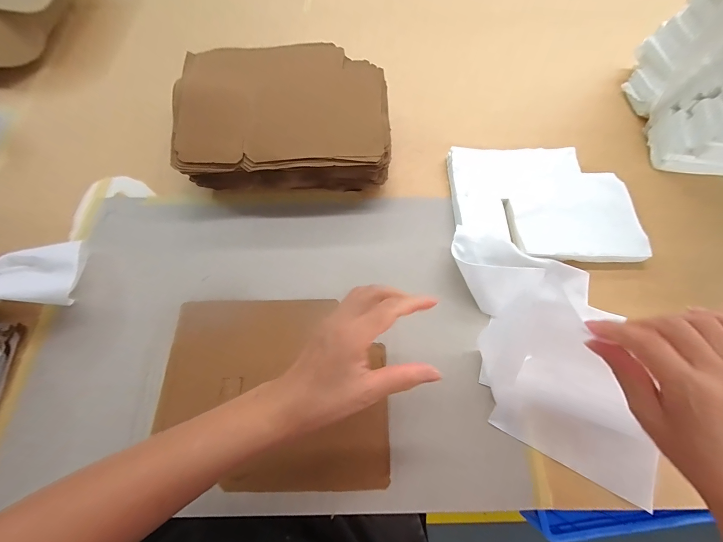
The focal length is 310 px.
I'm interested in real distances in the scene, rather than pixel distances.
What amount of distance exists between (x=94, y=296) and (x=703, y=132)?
80.0 centimetres

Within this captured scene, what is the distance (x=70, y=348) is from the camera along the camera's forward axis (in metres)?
0.35

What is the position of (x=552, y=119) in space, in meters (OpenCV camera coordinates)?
(0.310, -0.246, 0.500)

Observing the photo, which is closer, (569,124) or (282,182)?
(282,182)

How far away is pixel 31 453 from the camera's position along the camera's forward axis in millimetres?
308

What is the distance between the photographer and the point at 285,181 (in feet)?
1.39

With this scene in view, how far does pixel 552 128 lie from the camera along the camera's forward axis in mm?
495

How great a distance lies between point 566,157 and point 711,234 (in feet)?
0.67

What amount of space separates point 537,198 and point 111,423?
1.893 feet

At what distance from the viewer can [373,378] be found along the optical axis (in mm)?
244

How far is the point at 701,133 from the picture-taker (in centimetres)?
40.3

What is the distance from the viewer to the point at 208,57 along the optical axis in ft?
1.43

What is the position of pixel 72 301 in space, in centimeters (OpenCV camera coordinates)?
(-33.4, 3.6, 35.6)

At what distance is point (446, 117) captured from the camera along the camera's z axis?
499 mm

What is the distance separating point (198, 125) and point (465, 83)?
1.423 feet

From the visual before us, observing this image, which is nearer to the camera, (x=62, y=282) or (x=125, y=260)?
(x=62, y=282)

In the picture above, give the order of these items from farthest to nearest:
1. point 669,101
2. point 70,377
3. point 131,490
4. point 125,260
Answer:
point 669,101 > point 125,260 > point 70,377 > point 131,490

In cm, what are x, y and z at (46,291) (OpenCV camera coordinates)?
(-33.7, 2.2, 33.0)

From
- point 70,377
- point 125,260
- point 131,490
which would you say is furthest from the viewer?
point 125,260

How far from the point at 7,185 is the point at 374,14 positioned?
68.2cm

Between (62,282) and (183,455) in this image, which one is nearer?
(183,455)

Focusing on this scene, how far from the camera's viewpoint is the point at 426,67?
0.55 meters

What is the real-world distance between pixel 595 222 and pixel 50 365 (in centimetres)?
67.9
